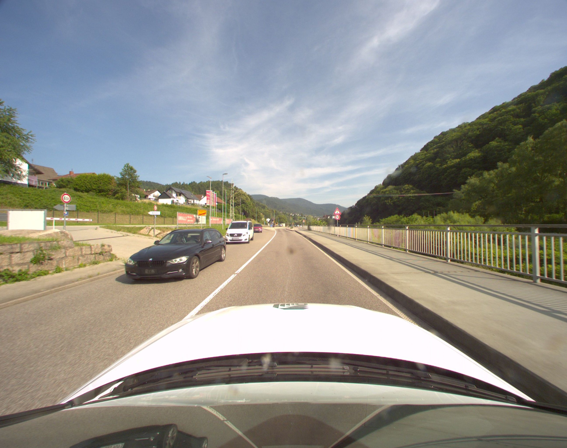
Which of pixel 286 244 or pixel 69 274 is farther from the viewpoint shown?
pixel 286 244

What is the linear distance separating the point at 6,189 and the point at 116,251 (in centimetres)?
4300

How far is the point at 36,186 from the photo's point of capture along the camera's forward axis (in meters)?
44.2

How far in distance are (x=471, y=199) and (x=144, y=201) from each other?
10992 centimetres

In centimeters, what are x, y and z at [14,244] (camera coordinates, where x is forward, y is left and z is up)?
(571, 734, -57)

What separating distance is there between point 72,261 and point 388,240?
13.0 m

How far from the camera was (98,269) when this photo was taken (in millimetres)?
7047

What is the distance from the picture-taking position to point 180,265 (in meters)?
6.02

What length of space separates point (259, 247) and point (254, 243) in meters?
3.63

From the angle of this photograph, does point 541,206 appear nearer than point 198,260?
No

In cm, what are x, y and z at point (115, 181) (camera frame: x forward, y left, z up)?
(5553, 4499, 1069)

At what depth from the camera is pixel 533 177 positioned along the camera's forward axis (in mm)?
56790

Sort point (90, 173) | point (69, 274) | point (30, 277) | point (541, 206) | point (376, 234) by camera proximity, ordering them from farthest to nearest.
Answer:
point (90, 173) > point (541, 206) > point (376, 234) > point (69, 274) > point (30, 277)

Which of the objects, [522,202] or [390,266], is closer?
[390,266]

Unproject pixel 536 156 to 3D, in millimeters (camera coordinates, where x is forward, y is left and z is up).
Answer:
(55603, -65280, 17046)

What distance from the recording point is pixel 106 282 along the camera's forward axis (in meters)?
5.88

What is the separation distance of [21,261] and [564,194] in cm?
8325

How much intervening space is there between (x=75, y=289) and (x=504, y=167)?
9452 centimetres

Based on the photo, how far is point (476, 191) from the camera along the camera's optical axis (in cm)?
7276

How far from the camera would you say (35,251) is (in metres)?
6.12

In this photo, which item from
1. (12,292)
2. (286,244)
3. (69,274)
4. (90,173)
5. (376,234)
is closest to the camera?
(12,292)

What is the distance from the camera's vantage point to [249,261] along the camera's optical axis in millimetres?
8735

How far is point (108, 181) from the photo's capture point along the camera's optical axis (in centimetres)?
5786
